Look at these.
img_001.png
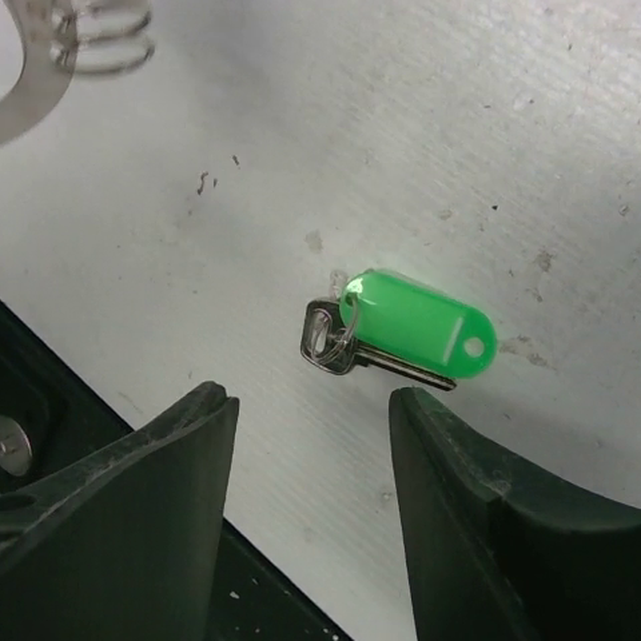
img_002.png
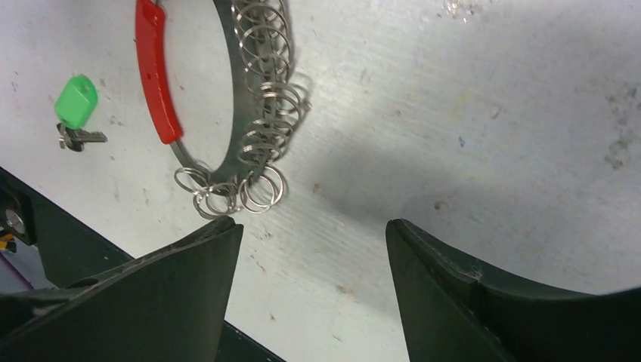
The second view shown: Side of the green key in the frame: left.
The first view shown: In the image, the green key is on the right.
